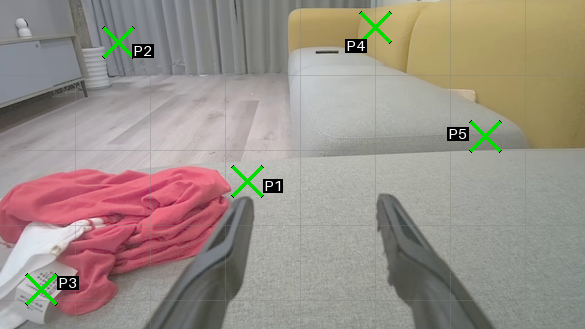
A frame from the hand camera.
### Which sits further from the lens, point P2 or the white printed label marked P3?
Looks like point P2.

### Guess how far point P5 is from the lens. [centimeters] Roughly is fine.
Depth: 73 centimeters.

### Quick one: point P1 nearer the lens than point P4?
Yes

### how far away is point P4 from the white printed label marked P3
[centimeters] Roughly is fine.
It's about 240 centimeters.

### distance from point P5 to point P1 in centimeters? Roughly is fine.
About 61 centimeters, straight-line.

